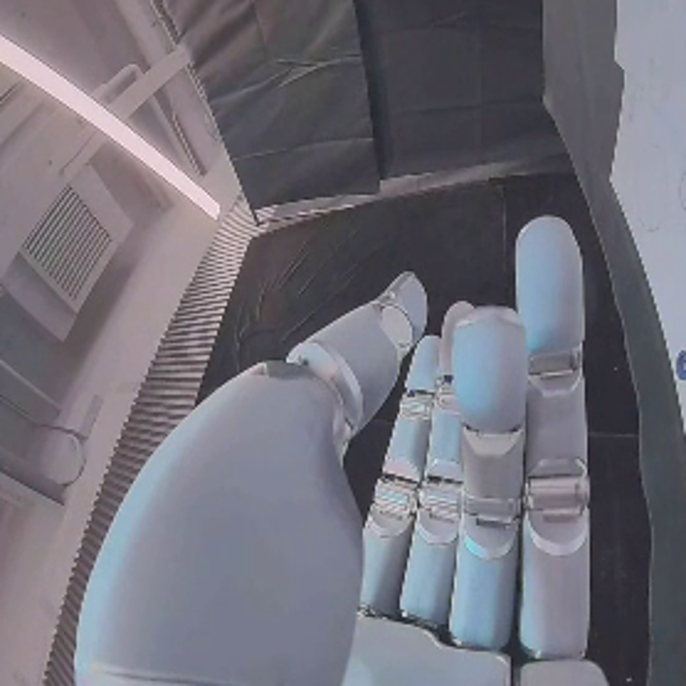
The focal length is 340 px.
Of the spot at <97, 198> and the spot at <134, 445>, the one farther from the camera is the spot at <97, 198>.
The camera sees the spot at <625, 383> at a depth of six hundred twenty-eight millimetres.
The distance between the lens and the spot at <415, 178> is one thousand two hundred seventeen millimetres.
The distance between the lens and the spot at <282, 87> is nine hundred eighty-four millimetres.
The depth at the spot at <99, 339> is one thousand six hundred thirteen millimetres.
The picture puts the spot at <489, 80> at a depth of eight hundred fifty-one millimetres.
As the crow flies, the spot at <415, 178> to the spot at <625, 383> is eight hundred ninety-three millimetres.
A string stretched from the spot at <99, 339> to the spot at <97, 198> would measure six hundred eighty-two millimetres.
